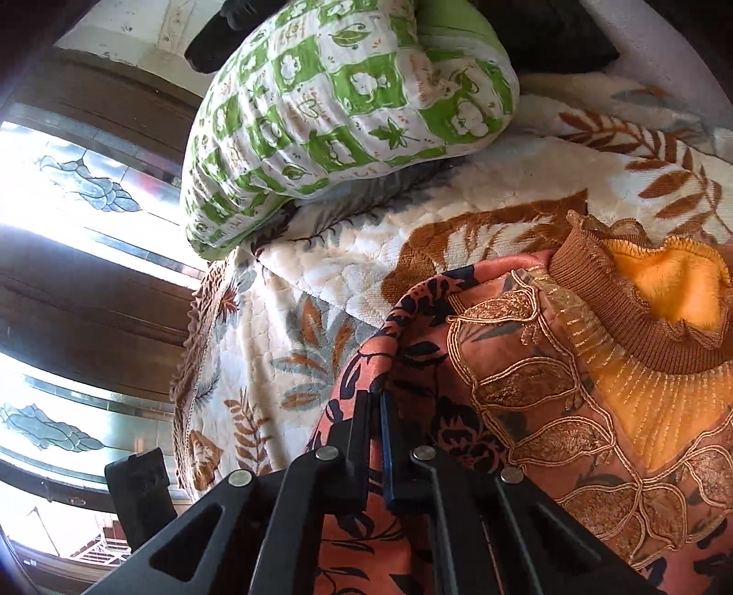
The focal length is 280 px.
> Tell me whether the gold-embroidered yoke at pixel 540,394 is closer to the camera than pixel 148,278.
Yep.
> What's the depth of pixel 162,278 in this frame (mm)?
703 millimetres.
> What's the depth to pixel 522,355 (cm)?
12.0 centimetres.
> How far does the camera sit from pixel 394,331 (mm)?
145 millimetres.
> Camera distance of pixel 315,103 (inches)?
5.6 inches.
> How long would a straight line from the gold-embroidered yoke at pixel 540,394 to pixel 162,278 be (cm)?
95.9 centimetres.
